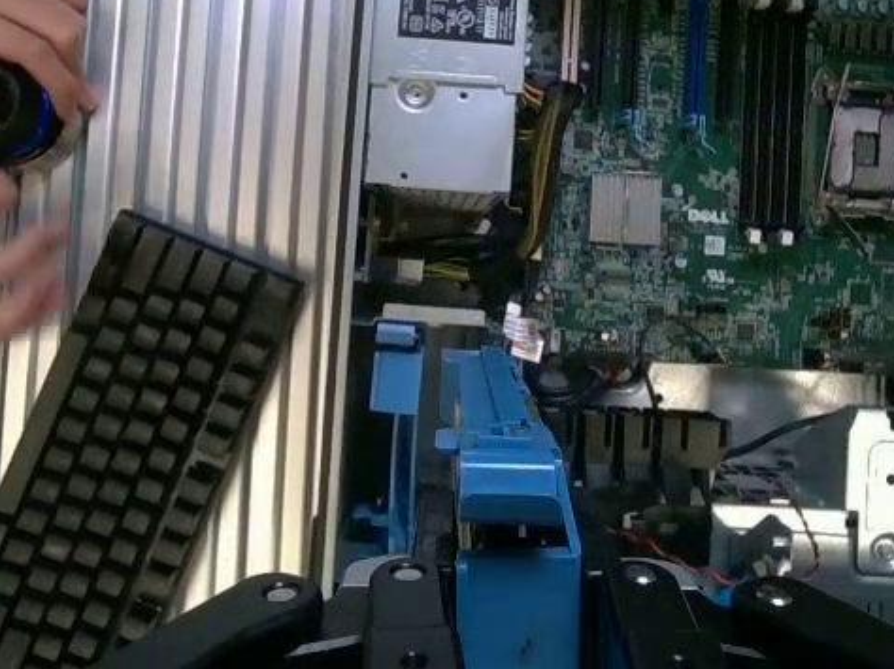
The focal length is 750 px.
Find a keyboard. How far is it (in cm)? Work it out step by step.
Location: (166, 360)
Endpoints: (23, 437), (204, 517)
Size in the image = √((204 − 23)² + (517 − 437)²) = 198 px
Real size ≈ 11.6 cm
Distance from the camera = focal length × real size ÷ size in the image = 750 × 11.6 ÷ 198 = 43.9 cm
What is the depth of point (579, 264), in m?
0.461
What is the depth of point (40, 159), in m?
0.459
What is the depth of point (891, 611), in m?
0.380
